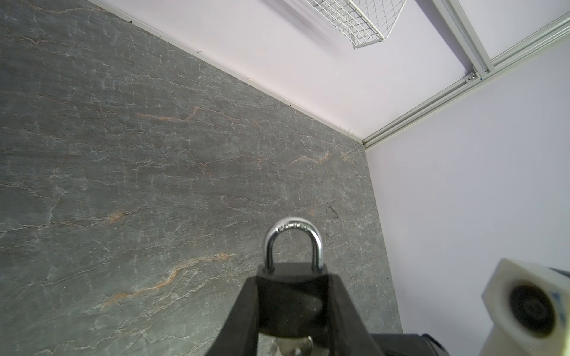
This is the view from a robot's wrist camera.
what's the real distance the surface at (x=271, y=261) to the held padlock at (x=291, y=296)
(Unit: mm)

Approximately 15 mm

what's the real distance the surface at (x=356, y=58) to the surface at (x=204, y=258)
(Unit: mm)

Approximately 569 mm

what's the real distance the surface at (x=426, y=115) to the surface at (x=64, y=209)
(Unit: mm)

Approximately 896 mm

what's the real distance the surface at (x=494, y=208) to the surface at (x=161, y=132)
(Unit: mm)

Approximately 773 mm

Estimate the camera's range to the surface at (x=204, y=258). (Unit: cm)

Approximately 33.2 cm

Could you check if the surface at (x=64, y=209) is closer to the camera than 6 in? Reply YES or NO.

NO

